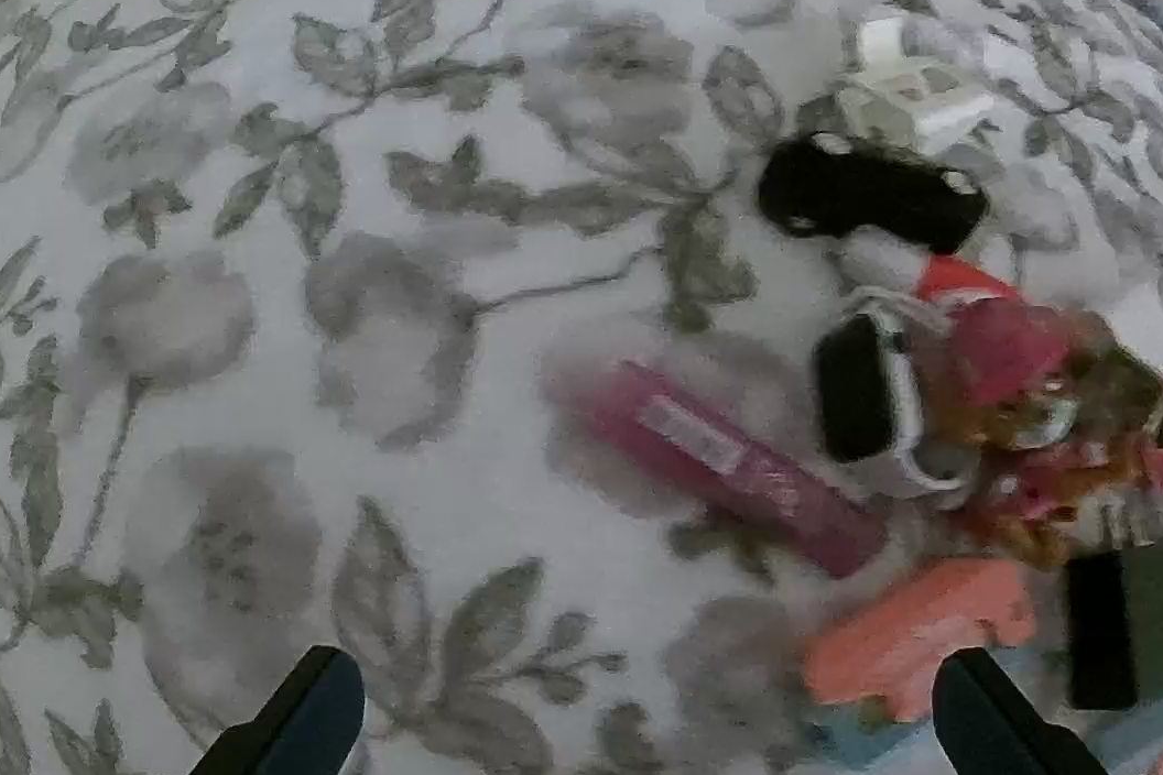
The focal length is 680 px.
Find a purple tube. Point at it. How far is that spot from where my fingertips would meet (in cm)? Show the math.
Where the fingertips would meet: at (642, 635), depth ≈ 13.1 cm
Purple tube: at (667, 430), depth ≈ 16.6 cm
Forward = object depth − fingertip depth = 16.6 − 13.1 = 3.5 cm
Right of the fingertips ≈ 0.6 cm
Down from the fingertips ≈ -4.2 cm
Total distance = √(forward² + right² + down²) = √(3.5² + 0.6² + (-4.2)²) = 5.5 cm
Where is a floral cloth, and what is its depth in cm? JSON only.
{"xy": [184, 286], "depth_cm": 16.2}
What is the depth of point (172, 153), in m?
0.169
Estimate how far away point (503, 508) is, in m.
0.166
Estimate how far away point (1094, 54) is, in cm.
26.1
